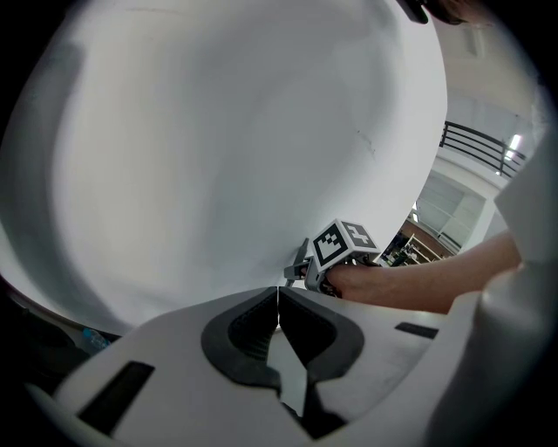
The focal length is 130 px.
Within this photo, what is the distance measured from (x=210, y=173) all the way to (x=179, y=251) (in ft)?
0.489

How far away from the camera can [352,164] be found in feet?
0.827

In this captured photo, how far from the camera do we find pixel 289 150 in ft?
0.605

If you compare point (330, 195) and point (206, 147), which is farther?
point (330, 195)

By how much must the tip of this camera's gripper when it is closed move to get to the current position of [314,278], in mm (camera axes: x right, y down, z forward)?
(56, 43, 108)

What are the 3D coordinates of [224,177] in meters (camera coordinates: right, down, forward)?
(-0.073, -0.063, 0.168)

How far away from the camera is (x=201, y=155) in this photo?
0.140m

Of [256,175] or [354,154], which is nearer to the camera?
[256,175]

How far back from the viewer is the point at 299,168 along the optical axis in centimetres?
20.9

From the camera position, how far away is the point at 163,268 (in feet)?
0.644

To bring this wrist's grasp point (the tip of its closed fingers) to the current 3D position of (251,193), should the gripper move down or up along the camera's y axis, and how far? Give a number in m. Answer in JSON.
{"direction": "up", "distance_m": 0.100}

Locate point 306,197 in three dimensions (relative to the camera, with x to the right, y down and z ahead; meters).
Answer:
(0.055, -0.050, 0.248)

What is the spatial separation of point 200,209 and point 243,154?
0.333 ft

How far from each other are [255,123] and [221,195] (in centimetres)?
10.8

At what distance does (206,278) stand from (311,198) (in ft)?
0.910

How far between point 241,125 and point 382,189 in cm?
45.1

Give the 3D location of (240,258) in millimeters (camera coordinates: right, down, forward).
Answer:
(-78, 73, 261)

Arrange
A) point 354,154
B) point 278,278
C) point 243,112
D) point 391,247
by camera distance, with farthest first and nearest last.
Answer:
point 391,247 > point 278,278 > point 354,154 > point 243,112

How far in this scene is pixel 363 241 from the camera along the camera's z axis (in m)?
0.176

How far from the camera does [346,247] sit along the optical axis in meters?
0.166

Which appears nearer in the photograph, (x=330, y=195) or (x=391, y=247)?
(x=330, y=195)

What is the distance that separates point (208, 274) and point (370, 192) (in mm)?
475

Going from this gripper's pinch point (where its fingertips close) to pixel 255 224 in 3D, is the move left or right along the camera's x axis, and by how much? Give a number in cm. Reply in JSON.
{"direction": "left", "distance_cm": 4.9}

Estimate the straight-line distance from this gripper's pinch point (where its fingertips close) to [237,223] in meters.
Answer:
0.141

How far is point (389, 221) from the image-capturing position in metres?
0.541

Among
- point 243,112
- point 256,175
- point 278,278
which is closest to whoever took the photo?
point 243,112

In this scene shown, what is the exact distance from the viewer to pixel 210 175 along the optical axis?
0.159m
